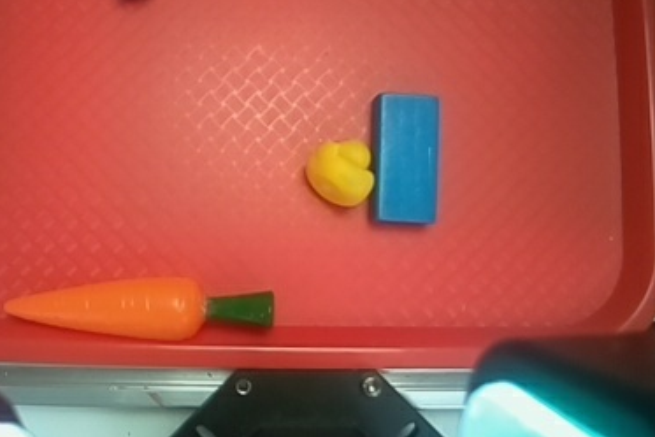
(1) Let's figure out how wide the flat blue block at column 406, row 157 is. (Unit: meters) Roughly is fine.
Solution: Around 0.03 meters across.
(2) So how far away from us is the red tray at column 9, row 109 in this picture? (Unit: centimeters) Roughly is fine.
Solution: 28 centimeters from the camera.
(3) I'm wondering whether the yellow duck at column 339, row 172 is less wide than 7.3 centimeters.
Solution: yes
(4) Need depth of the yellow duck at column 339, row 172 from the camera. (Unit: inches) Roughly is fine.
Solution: Approximately 10 inches.
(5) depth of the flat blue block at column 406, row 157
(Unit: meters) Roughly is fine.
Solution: Somewhere near 0.27 meters.
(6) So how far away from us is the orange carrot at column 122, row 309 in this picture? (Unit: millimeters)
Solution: 256 millimeters.
